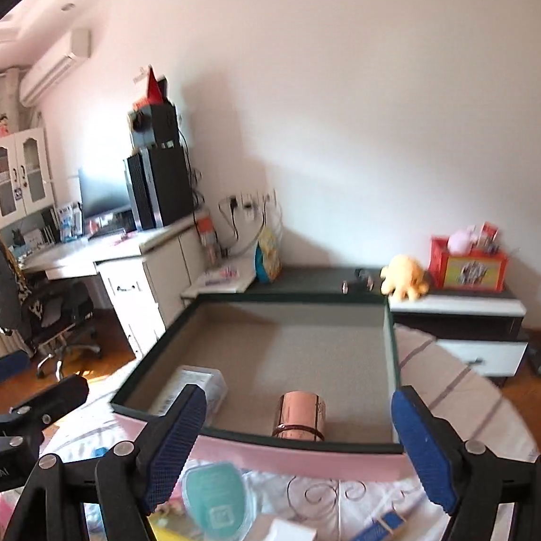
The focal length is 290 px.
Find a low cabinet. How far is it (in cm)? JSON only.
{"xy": [458, 307], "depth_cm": 95.8}
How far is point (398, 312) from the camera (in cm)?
102.2
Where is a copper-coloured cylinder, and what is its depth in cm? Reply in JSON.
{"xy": [297, 414], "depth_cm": 23.4}
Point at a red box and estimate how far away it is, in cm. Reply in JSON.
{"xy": [468, 270], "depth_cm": 102.4}
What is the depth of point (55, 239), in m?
1.650
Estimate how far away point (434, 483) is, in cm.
6.7
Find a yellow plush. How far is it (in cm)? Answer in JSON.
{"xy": [404, 277], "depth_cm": 103.0}
